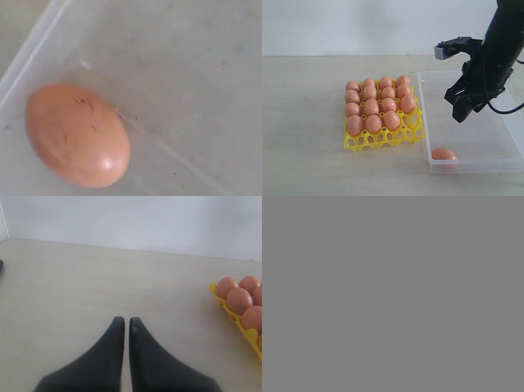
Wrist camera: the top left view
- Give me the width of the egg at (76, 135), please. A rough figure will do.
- 6 centimeters
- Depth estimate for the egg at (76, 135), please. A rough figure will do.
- 21 centimeters
